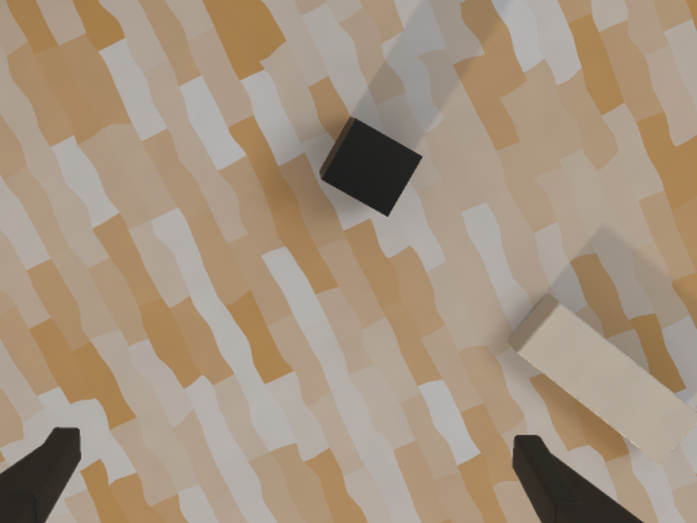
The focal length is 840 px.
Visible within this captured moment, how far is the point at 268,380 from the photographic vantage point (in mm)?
347

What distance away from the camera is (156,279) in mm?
336

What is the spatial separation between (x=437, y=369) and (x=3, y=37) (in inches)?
8.55

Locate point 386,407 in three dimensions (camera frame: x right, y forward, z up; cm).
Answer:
(1.6, 35.2, -6.1)

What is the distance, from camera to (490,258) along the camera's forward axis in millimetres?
343

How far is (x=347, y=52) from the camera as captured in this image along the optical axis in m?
0.324

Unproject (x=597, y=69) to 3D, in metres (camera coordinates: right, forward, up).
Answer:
(0.097, 0.331, 0.075)

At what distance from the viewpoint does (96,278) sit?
0.335 metres

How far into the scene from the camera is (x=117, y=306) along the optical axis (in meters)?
0.338

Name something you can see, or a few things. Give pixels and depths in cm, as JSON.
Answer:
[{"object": "block", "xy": [370, 165], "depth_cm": 29.6}]

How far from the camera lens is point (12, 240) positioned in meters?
0.330

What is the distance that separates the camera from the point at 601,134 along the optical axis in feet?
1.101
